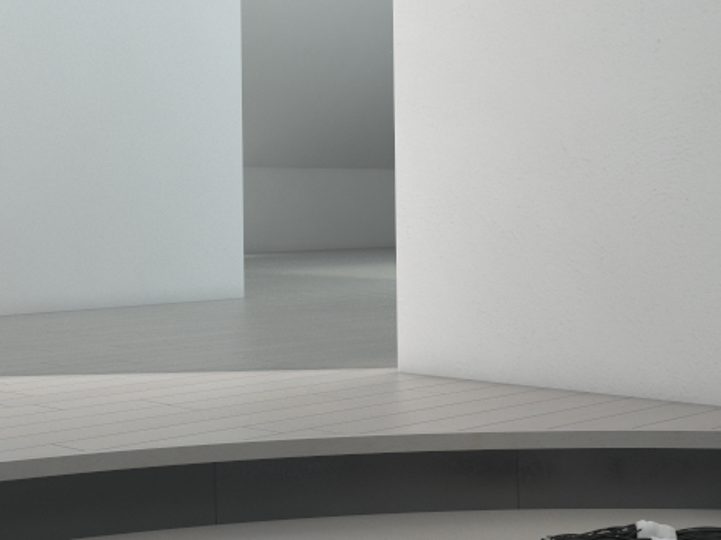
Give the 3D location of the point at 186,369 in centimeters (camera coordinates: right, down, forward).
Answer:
(-55, 31, 433)

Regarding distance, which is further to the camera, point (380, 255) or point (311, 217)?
point (311, 217)

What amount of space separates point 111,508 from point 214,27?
4868 mm

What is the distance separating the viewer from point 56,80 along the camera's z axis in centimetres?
664

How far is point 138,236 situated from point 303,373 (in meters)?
3.04

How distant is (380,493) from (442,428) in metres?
0.22

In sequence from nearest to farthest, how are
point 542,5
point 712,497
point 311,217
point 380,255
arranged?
point 712,497 → point 542,5 → point 380,255 → point 311,217

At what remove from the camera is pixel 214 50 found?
740cm

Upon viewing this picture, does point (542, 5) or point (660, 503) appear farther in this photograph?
point (542, 5)

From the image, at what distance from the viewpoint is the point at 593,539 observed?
2.82 m

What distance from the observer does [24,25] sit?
6.49m

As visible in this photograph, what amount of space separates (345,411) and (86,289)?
11.9 feet

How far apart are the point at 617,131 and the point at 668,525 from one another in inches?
44.4

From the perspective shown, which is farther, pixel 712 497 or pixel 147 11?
pixel 147 11

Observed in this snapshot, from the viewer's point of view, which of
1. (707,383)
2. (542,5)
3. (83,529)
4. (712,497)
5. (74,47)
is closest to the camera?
(83,529)

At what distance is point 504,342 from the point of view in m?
3.98

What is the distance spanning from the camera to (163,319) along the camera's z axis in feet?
20.4

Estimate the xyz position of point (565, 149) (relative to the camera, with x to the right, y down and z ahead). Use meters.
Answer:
(0.55, -0.33, 3.82)

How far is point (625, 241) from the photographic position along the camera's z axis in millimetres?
3711

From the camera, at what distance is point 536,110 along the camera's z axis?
3875mm

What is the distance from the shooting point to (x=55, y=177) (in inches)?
262

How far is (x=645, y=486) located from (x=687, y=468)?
100mm

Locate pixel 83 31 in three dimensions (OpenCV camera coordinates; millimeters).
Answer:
(-1377, -1184, 6748)
